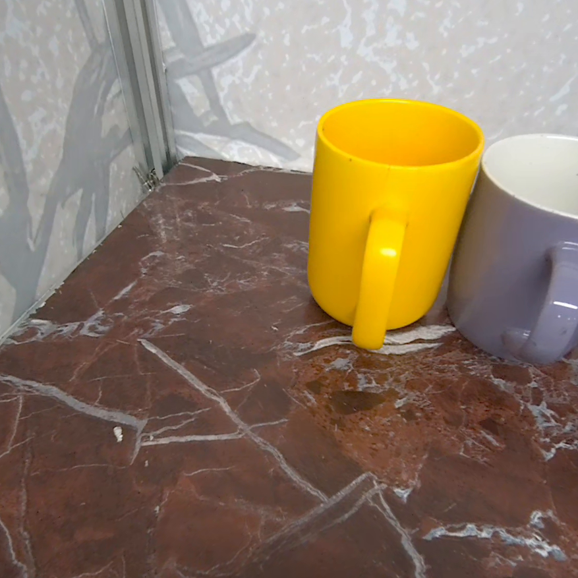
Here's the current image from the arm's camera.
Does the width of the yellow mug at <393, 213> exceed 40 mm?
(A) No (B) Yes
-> (B) Yes
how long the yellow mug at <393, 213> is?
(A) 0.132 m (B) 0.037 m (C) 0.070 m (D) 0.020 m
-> (A) 0.132 m
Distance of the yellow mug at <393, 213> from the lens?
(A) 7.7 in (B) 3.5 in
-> (A) 7.7 in
